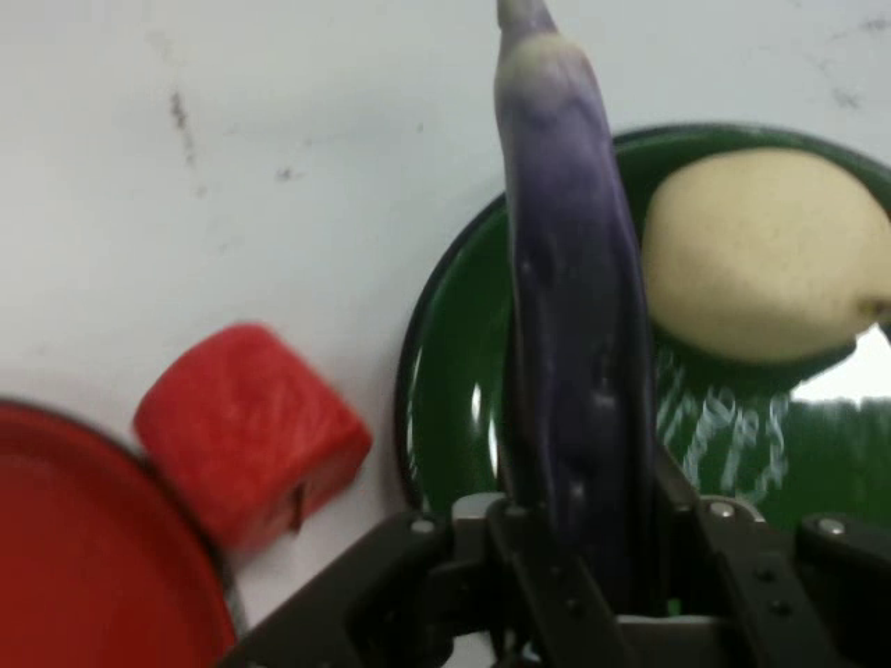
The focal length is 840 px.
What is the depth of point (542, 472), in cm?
15.5
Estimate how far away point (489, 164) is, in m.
0.35
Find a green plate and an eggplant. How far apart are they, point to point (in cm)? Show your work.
Green plate: pixel (790, 439), depth ≈ 29.8 cm
Eggplant: pixel (582, 347), depth ≈ 15.4 cm
Difference across the image ≈ 10.2 cm
Depth difference = 29.8 - 15.4 = 14.4 cm
Distance = √(difference across the image² + depth difference²) = √(10.2² + 14.4²) = 17.6 cm
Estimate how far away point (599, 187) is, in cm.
15.2
